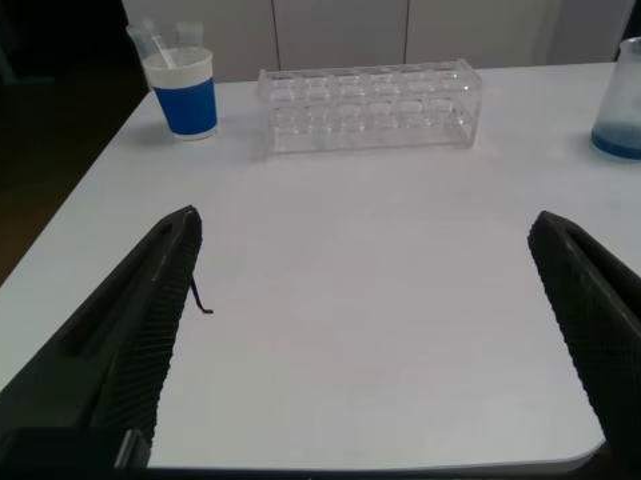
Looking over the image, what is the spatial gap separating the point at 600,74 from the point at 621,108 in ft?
0.84

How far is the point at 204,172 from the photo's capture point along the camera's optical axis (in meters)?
0.47

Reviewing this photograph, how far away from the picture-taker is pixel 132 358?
78mm

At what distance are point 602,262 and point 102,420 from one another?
0.10m

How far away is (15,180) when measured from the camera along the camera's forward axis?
1.95m

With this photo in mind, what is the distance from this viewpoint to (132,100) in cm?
253.4

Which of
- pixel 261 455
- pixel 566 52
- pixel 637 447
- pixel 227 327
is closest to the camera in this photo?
pixel 637 447

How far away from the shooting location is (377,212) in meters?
0.40

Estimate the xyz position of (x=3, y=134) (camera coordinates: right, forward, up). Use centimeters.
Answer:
(-169.5, 229.9, 56.8)

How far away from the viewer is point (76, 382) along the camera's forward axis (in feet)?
0.22

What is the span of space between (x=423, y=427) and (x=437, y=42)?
126.7 centimetres

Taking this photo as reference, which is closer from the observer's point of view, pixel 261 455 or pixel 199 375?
pixel 261 455

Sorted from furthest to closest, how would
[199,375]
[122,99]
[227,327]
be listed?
[122,99], [227,327], [199,375]

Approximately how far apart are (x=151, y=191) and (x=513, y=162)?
38.1cm

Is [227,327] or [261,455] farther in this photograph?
[227,327]

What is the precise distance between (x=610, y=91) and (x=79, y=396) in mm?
526

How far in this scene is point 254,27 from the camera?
1267 millimetres

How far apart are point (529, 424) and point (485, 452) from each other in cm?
3.3

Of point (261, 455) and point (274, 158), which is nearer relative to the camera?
point (261, 455)

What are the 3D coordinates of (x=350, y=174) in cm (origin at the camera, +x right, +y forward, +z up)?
(3.2, 45.2, 6.9)

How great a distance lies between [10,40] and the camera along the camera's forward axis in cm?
290.1

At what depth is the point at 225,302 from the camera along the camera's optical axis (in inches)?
12.85

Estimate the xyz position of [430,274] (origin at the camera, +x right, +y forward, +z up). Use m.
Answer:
(0.086, 0.338, -0.027)
